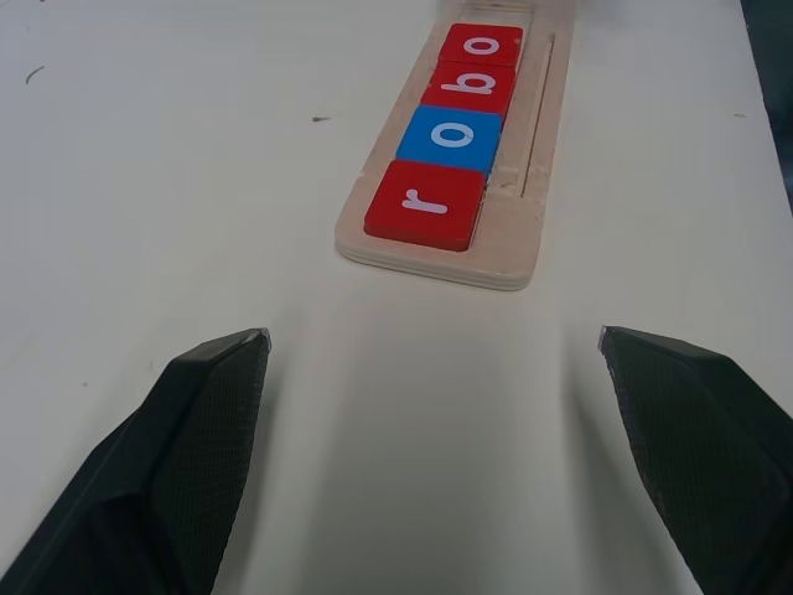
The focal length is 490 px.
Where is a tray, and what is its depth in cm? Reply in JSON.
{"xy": [533, 186], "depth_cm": 14.7}
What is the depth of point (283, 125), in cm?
18.4
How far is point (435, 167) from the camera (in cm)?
14.7
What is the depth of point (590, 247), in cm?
14.2
